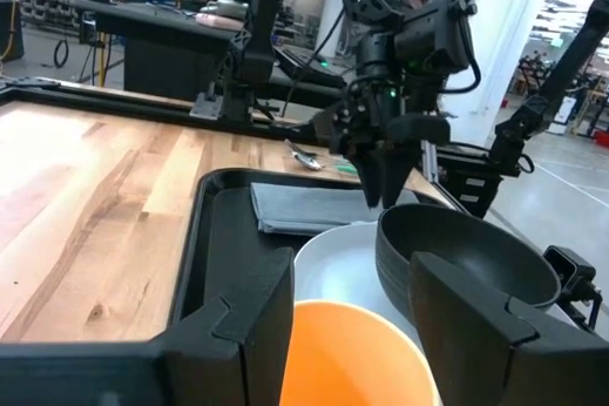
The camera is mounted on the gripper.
Input: Would you need to slide right to line up with the black bowl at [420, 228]? True or false?
Output: True.
Input: I'm trying to aim at the orange cup — tell me the sideways and up/down shift. (in m)
Output: 0.012 m to the right, 0.108 m down.
Input: From where this photo was taken, how far away is the orange cup? (in m)
Output: Approx. 0.216 m.
Input: For alignment with the tray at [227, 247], would you move the gripper left or right?
Output: Left.
